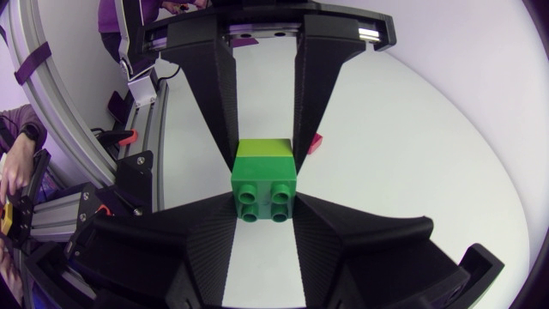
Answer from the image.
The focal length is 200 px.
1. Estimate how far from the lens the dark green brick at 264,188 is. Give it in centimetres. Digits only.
9.2
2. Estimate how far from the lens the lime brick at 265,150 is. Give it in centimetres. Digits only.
11.0
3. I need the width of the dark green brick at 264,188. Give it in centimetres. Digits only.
3.1
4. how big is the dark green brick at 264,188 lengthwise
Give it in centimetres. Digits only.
4.7
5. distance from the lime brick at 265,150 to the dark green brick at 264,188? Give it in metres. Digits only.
0.025
